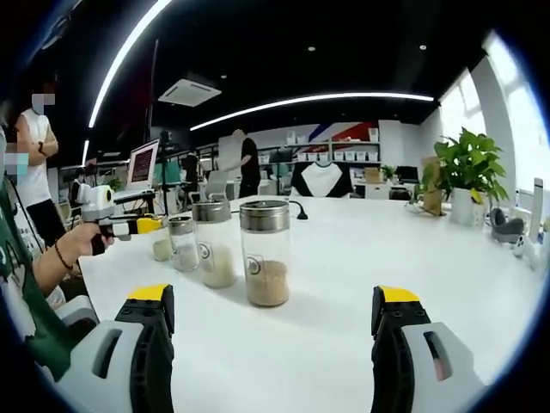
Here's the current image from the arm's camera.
- How far is pixel (302,145) away from pixel (331,302) in cm? Digits only.
= 547.5
- pixel (240,268) further than 38 centimeters from cam
Reply YES or NO.
= NO
- What's the distance from my viewpoint to pixel (331,302) in cm? Digits only.
= 19.7
